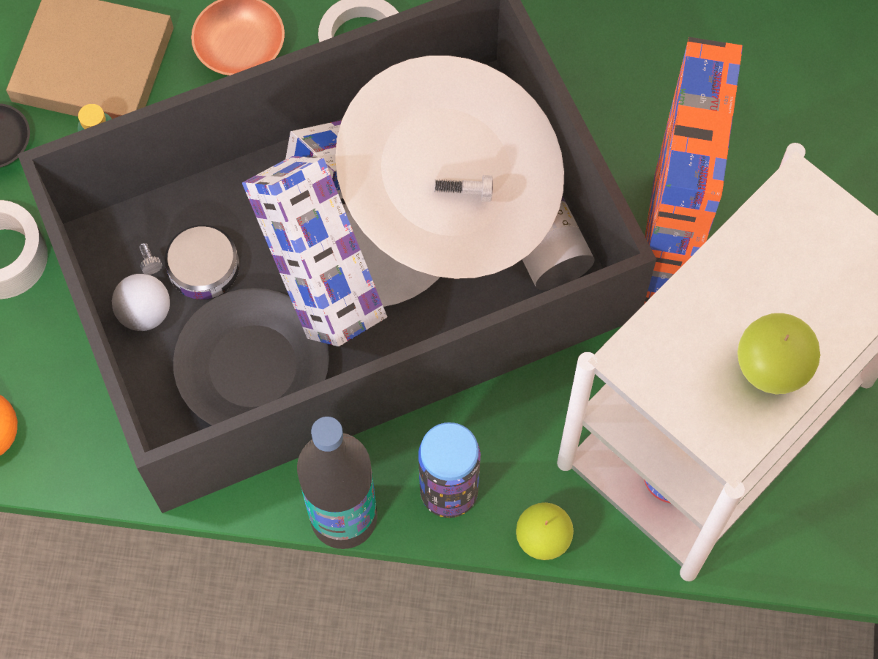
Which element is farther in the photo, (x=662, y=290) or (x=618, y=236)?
(x=618, y=236)

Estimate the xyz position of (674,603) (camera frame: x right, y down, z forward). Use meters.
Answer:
(0.375, 0.436, 2.715)

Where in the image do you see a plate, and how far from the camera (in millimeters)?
(449, 141), 1957 millimeters

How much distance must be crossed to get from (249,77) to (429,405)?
1.406 feet

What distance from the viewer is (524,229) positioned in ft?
6.36

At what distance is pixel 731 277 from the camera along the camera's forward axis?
1.68m

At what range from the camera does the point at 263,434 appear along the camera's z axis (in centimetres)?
183.9

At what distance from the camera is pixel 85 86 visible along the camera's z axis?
6.898ft

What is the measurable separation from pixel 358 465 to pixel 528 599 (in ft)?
3.46

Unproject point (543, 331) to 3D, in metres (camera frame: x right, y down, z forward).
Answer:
(0.117, 0.002, 1.917)

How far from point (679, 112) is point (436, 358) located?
1.210 ft

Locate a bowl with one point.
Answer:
(237,35)

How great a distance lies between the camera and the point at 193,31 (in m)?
2.13

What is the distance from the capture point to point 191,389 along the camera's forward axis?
1.97m

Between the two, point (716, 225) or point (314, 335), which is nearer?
point (314, 335)

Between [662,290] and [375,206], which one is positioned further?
[375,206]

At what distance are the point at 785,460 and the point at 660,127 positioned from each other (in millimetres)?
452

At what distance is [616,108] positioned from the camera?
2123 mm

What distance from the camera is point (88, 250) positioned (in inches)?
80.70
